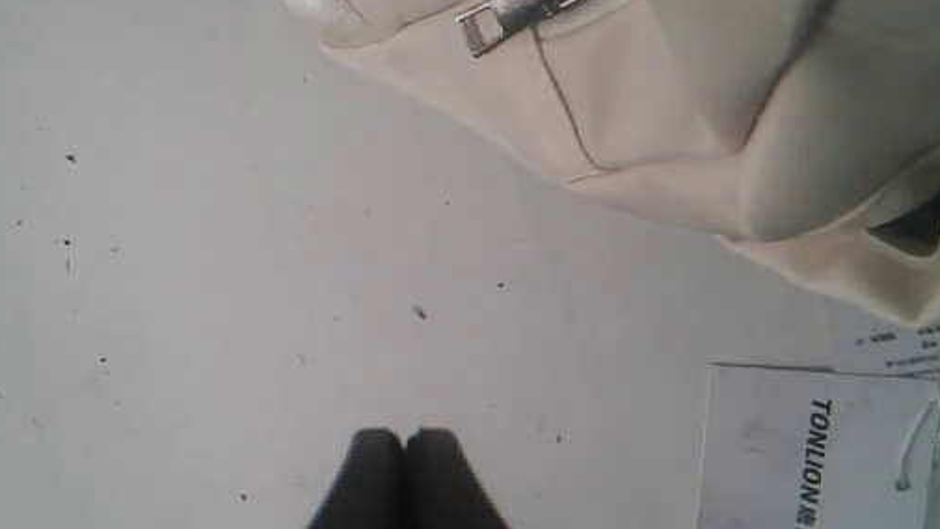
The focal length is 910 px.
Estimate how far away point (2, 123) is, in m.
0.290
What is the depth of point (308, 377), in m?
0.297
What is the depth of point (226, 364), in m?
0.298
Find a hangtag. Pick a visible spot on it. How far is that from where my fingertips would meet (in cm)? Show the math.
Where the fingertips would meet: at (402, 498), depth ~ 12.0 cm
Hangtag: at (799, 500), depth ~ 29.3 cm
Forward = object depth - fingertip depth = 29.3 - 12.0 = 17.3 cm
Right of the fingertips ~ 12.8 cm
Down from the fingertips ~ 4.6 cm
Distance = sqrt(forward**2 + right**2 + down**2) = sqrt(17.3**2 + 12.8**2 + 4.6**2) = 22.0 cm
